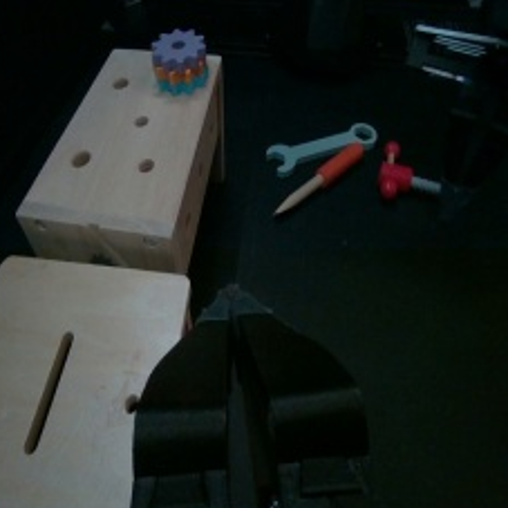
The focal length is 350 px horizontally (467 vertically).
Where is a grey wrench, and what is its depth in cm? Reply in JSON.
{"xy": [323, 146], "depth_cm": 36.0}
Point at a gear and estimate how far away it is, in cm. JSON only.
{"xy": [177, 52], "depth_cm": 25.2}
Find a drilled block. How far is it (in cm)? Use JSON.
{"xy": [126, 153], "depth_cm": 23.7}
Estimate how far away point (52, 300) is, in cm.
20.2
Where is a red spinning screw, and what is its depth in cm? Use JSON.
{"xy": [397, 175], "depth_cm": 32.9}
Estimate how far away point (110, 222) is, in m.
0.208
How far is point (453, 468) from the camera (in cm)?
21.7
